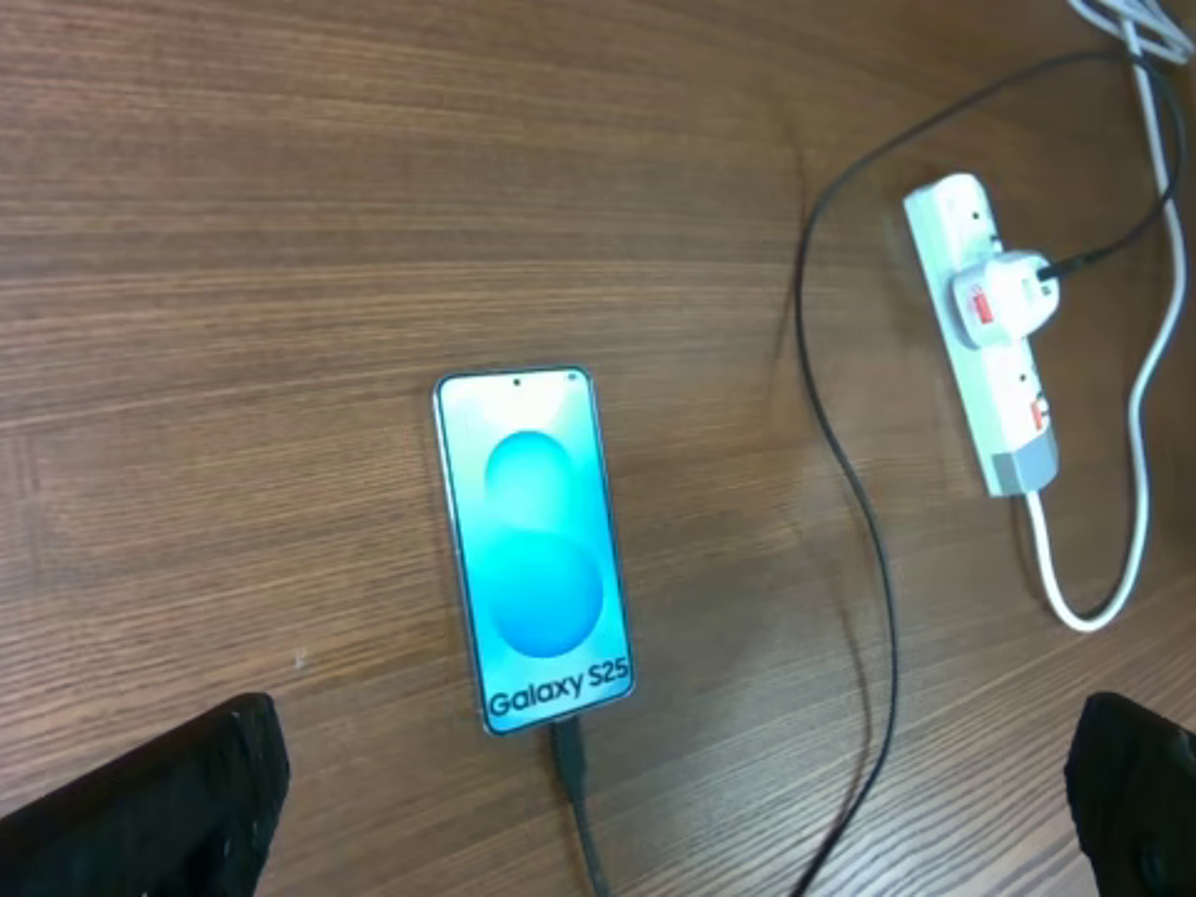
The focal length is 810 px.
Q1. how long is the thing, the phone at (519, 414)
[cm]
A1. 14.4 centimeters.

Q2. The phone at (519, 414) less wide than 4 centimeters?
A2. No.

